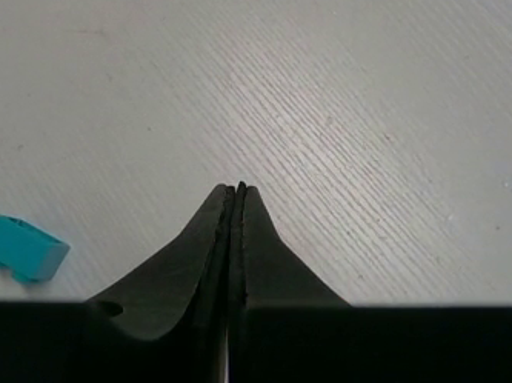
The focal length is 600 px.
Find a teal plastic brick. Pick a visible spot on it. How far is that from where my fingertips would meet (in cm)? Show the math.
Where the fingertips would meet: pixel (236, 201), depth ≈ 14.9 cm
Teal plastic brick: pixel (13, 243), depth ≈ 29.2 cm
Ahead = object depth − fingertip depth = 29.2 − 14.9 = 14.3 cm
Right of the fingertips ≈ -11.5 cm
Down from the fingertips ≈ 3.7 cm
Total distance = √(ahead² + right² + down²) = √(14.3² + (-11.5)² + 3.7²) = 18.7 cm
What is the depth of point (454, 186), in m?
0.331
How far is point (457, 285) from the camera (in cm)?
31.9
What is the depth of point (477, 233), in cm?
32.5
